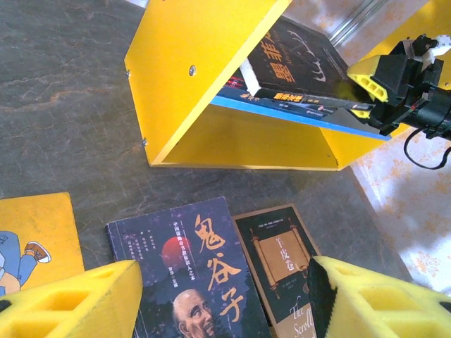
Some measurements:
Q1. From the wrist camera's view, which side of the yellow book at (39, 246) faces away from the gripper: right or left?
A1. left

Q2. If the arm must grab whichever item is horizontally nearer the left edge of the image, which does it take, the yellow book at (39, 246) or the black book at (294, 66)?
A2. the yellow book

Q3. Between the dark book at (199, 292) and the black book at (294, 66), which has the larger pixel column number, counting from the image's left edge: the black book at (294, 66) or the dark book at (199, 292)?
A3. the black book

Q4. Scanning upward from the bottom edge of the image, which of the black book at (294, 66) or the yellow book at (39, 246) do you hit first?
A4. the yellow book

